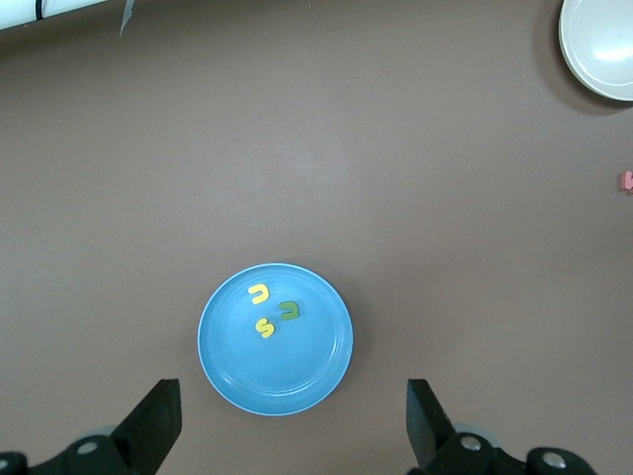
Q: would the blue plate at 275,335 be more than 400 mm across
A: no
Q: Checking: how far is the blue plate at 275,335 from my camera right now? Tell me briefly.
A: In this image, the depth of the blue plate at 275,335 is roughly 50.5 cm.
